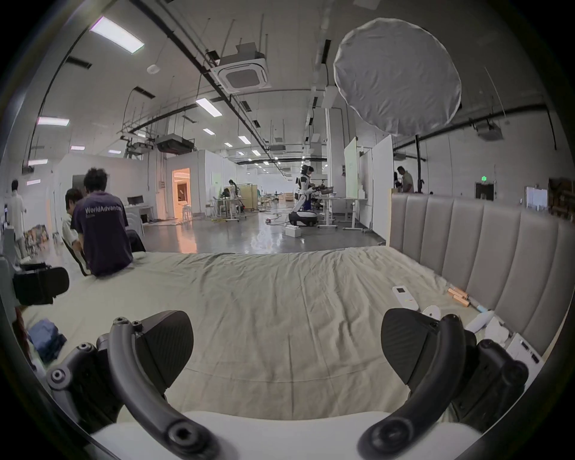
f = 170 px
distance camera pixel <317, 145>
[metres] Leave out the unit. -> 6.69
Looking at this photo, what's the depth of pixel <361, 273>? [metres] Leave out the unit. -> 0.68
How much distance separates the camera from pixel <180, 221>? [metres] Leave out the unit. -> 5.72
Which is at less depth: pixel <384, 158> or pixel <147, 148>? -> pixel <384, 158>
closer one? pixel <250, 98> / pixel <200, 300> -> pixel <200, 300>
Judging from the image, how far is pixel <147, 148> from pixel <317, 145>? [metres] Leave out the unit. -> 7.44
